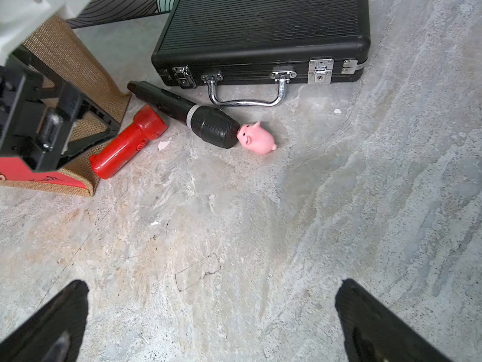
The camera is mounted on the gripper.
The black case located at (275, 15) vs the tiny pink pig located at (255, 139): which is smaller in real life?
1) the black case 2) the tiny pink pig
2

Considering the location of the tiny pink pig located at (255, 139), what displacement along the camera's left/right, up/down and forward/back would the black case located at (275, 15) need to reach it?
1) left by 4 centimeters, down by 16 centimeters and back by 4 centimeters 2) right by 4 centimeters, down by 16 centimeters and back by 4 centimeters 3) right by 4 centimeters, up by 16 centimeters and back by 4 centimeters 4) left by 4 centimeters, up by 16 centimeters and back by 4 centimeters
1

